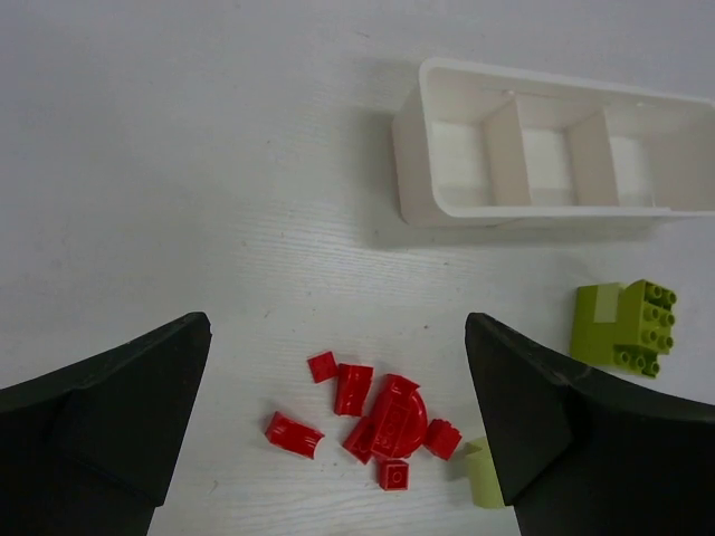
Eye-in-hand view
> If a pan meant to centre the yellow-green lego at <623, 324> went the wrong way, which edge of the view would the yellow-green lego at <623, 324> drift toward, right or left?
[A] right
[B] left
A
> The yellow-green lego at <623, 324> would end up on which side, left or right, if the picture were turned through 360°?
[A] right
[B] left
A
